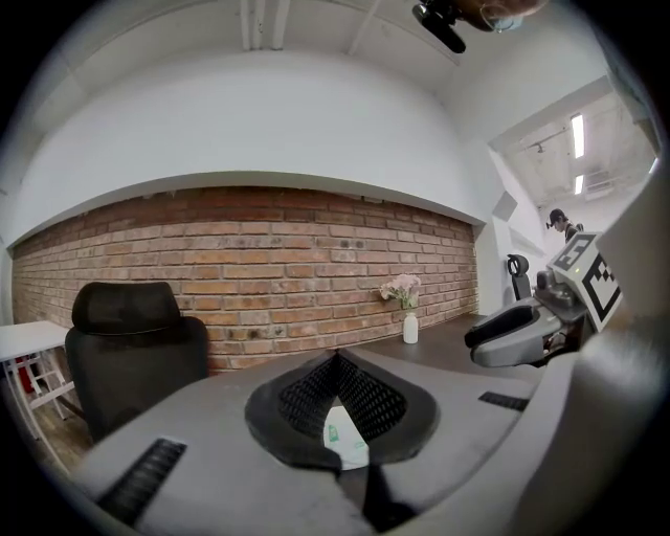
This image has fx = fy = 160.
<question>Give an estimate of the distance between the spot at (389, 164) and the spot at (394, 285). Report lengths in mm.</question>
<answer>571 mm.</answer>
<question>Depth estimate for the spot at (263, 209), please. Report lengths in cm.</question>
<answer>60.0 cm.</answer>
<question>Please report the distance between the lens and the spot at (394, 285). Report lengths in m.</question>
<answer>0.654 m.</answer>
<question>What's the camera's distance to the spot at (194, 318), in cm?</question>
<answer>46.1 cm.</answer>
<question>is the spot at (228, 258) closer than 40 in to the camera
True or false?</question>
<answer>True.</answer>
